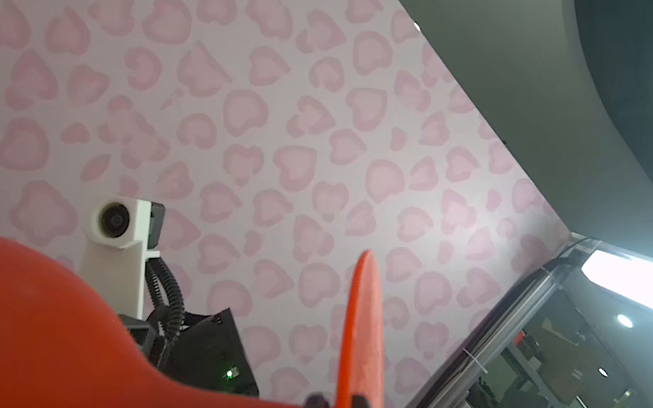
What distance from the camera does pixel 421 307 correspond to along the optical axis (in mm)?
849

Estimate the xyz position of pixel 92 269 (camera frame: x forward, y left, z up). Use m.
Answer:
(0.326, 0.156, -0.039)

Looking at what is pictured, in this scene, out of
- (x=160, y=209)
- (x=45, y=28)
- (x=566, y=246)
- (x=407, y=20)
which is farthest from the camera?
(x=566, y=246)

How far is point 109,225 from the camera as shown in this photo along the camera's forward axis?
32.1 cm

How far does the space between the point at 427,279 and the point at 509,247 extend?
0.535ft

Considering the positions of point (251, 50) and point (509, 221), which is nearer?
point (251, 50)

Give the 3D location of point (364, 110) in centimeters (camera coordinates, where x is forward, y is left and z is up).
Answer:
(78.6, -6.3, 15.0)

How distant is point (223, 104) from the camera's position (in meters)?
0.733

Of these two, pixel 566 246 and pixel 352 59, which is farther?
pixel 566 246

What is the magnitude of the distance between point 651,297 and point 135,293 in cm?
66.3

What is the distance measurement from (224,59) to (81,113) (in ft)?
0.714

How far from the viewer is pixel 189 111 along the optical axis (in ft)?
2.370

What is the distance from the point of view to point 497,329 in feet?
2.784

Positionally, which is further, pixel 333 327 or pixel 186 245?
pixel 333 327

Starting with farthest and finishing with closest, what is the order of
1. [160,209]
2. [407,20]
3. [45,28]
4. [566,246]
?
1. [566,246]
2. [407,20]
3. [45,28]
4. [160,209]

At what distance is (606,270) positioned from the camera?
0.745m

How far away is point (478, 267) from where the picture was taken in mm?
861

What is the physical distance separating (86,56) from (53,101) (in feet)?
0.247

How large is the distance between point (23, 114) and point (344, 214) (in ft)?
1.627

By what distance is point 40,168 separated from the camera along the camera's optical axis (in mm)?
688

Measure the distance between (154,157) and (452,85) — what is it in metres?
0.505

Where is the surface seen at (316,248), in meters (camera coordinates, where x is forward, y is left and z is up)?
(0.801, 0.016, -0.065)

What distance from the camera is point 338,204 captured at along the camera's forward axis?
0.799 meters
